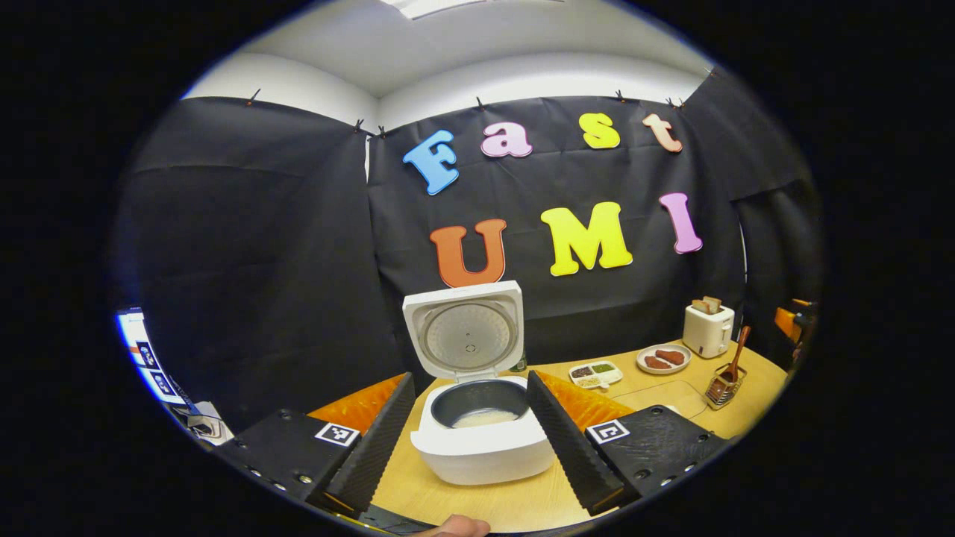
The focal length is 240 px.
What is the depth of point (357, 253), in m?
0.86
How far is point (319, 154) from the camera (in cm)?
70.2
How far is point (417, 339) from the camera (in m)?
0.43
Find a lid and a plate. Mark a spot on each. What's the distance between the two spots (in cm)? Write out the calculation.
Lid: at (462, 319), depth: about 45.0 cm
Plate: at (647, 351), depth: about 60.6 cm
Difference across the image: about 63.4 cm
Depth difference = 60.6 - 45.0 = 15.6 cm
Straight-line distance = sqrt(difference across the image^2 + depth difference^2) = sqrt(63.4^2 + 15.6^2) = 65.3 cm
